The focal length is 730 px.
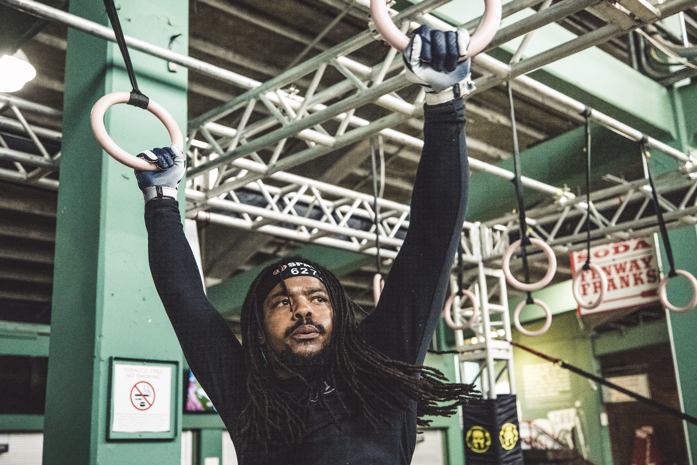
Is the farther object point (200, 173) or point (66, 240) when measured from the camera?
point (200, 173)

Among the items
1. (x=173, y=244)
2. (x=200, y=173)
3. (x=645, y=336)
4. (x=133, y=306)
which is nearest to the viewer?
(x=173, y=244)

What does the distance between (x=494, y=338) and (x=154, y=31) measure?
6.38 meters

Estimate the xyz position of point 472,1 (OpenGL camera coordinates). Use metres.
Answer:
(0.90, 1.69, -5.35)

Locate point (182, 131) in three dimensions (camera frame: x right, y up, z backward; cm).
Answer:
(-81, 50, -358)

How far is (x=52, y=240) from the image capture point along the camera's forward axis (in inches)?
335

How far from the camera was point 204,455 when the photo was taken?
10078 mm

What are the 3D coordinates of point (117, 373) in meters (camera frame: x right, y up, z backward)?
(-0.92, -0.56, -2.92)

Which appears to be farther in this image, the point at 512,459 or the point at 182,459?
the point at 182,459

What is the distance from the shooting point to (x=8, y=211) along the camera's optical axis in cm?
786

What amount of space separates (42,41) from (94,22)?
8.34 feet

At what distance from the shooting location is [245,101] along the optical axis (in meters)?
4.53

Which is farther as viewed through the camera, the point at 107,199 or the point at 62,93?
the point at 62,93

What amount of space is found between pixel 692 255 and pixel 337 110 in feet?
14.7

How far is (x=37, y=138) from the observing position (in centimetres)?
509

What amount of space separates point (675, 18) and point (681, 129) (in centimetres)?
112

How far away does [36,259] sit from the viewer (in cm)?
880

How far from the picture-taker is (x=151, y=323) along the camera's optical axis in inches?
122

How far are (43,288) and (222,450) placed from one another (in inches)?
131

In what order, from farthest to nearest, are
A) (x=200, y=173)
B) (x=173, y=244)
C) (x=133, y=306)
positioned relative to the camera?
(x=200, y=173) > (x=133, y=306) > (x=173, y=244)

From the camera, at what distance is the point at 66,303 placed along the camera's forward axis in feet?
10.2

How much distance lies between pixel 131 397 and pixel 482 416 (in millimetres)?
4162

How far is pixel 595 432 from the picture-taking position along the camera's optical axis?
14652 millimetres
